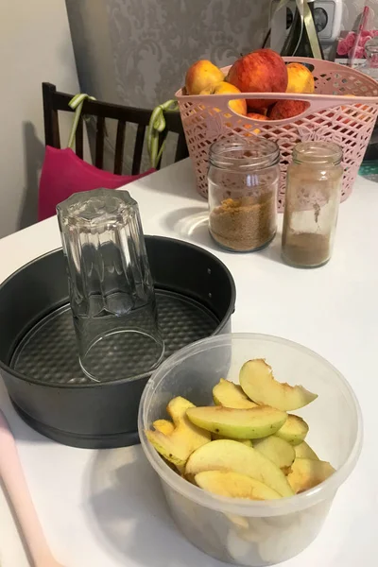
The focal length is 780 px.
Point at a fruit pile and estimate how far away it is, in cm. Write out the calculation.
Position in the image: (242, 438)
Endpoints: (146, 431), (329, 463)
Apparent size = √((329 − 146)² + (463 − 431)²) = 186 px
Physical size ≈ 13.2 cm
Distance from the camera = focal length × physical size / apparent size = 780 × 13.2 / 186 = 55.4 cm
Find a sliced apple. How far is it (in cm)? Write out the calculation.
Position in the image: (237, 464)
Endpoints: (192, 453), (285, 477)
Apparent size = √((285 − 192)² + (477 − 453)²) = 96 px
Physical size ≈ 6.7 cm
Distance from the camera = focal length × physical size / apparent size = 780 × 6.7 / 96 = 54.4 cm
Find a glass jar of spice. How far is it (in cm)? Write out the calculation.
Position in the image: (312, 203)
Endpoints: (303, 266), (319, 142)
Apparent size = √((319 − 303)² + (266 − 142)²) = 125 px
Physical size ≈ 12.8 cm
Distance from the camera = focal length × physical size / apparent size = 780 × 12.8 / 125 = 79.9 cm
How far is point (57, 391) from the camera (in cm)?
59.0
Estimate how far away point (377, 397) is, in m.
0.643
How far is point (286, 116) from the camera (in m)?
0.848
